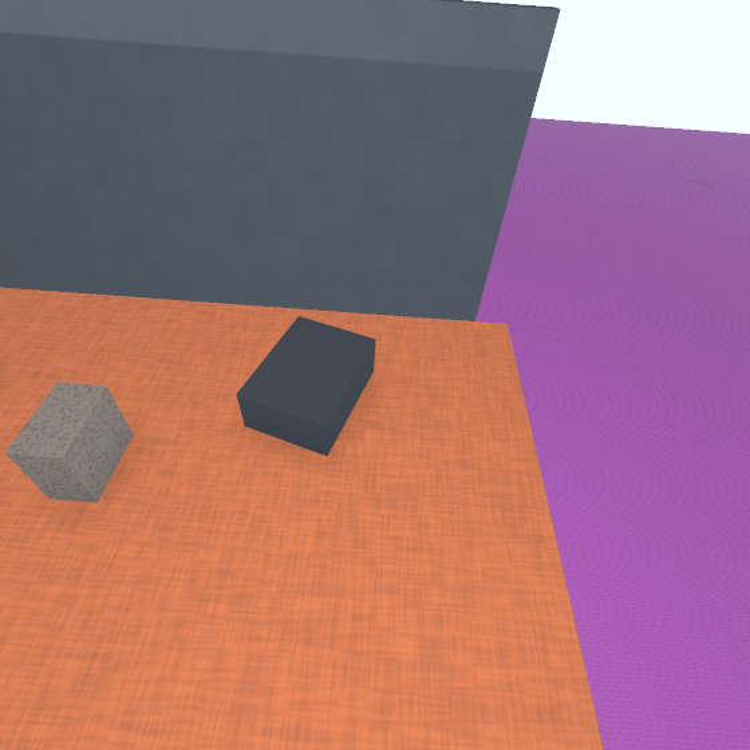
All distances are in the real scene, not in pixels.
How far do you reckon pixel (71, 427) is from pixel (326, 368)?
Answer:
roughly 27 cm
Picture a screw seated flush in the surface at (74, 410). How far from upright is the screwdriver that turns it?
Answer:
roughly 0 deg
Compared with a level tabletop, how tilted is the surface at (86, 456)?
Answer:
roughly 90 deg
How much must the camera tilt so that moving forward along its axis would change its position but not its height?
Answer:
roughly 47 deg
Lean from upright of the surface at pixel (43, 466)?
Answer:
roughly 0 deg
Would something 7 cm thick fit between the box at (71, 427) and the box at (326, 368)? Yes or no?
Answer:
yes
